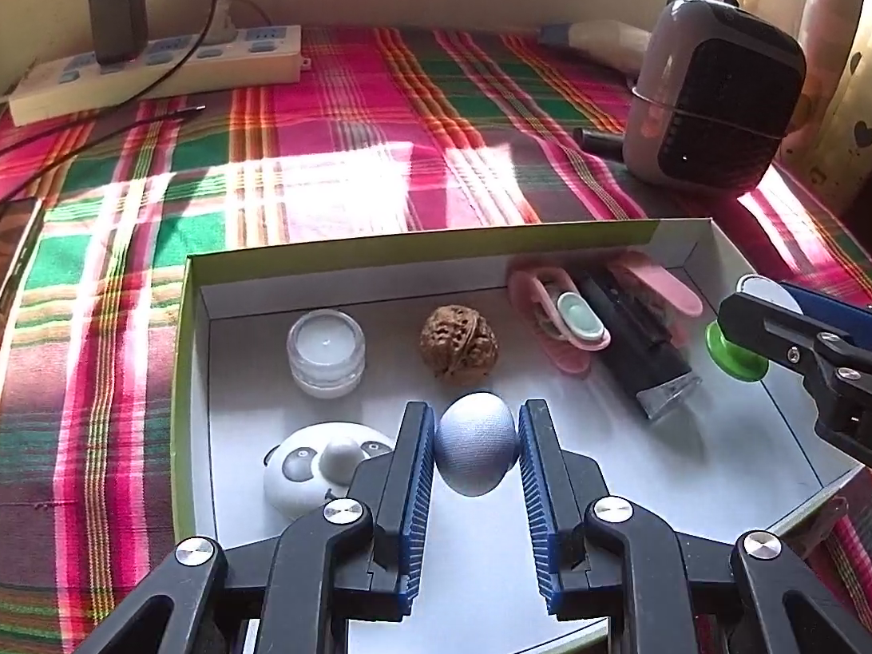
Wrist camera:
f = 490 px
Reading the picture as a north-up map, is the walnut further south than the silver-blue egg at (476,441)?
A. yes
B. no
B. no

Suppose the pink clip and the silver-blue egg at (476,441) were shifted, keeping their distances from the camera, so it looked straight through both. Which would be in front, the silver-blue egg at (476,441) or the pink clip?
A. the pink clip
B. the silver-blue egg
B. the silver-blue egg

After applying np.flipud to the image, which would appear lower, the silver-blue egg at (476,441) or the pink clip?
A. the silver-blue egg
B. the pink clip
B. the pink clip

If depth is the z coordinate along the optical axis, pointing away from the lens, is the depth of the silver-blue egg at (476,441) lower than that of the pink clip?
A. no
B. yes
B. yes

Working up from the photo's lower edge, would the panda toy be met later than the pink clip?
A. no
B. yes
A. no

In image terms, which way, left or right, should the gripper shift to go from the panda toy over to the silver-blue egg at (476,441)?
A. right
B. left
A. right

